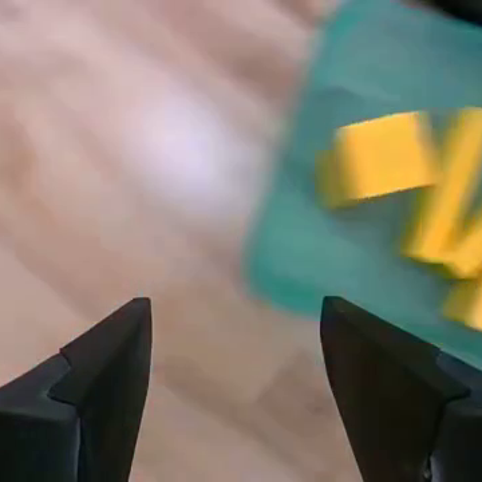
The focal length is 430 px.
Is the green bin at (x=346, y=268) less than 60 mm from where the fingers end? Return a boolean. false
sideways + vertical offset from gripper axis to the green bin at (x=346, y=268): right 71 mm; down 36 mm
